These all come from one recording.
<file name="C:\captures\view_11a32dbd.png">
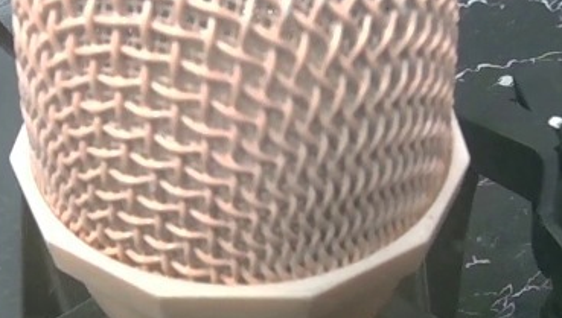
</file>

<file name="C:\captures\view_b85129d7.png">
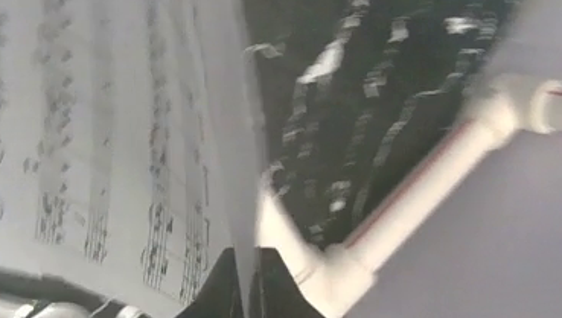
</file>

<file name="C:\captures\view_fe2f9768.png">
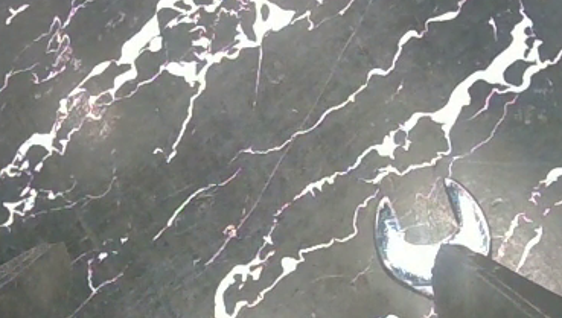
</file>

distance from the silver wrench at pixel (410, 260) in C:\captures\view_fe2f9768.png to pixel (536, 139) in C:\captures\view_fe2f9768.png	0.075 m
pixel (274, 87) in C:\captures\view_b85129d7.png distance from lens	0.346 m
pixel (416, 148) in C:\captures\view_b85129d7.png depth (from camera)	0.414 m
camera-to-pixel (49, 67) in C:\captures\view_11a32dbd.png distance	0.064 m
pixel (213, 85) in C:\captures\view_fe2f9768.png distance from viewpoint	0.330 m
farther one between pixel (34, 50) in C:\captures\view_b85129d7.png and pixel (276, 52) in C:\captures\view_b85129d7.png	pixel (276, 52) in C:\captures\view_b85129d7.png
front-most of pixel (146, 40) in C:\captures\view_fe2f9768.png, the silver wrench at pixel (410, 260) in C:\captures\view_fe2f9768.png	the silver wrench at pixel (410, 260) in C:\captures\view_fe2f9768.png
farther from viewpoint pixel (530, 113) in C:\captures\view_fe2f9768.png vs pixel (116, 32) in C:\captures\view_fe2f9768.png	pixel (116, 32) in C:\captures\view_fe2f9768.png
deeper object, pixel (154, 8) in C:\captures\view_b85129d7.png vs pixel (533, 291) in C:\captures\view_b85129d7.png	pixel (533, 291) in C:\captures\view_b85129d7.png
